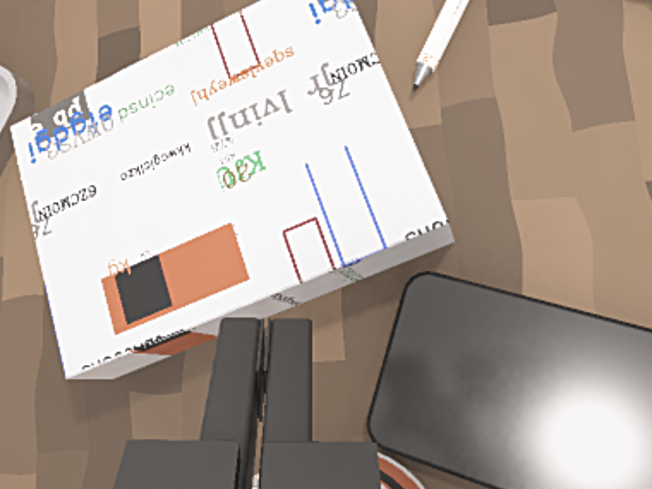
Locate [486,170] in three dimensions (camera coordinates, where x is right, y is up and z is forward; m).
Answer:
(0.065, 0.030, 0.267)

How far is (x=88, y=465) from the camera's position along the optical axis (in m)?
0.286

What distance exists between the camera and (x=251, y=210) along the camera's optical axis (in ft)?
0.823

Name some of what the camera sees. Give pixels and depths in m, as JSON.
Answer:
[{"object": "phone", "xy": [613, 426], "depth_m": 0.231}, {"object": "box", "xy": [223, 182], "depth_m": 0.256}]

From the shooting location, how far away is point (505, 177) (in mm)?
265

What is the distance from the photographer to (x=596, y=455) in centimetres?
23.1

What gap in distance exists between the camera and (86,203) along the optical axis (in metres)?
0.270

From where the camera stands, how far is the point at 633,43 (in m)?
0.263

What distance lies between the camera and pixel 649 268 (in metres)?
0.246

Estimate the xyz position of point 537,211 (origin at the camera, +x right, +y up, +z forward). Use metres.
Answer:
(0.083, 0.013, 0.259)

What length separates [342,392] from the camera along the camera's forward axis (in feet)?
0.868
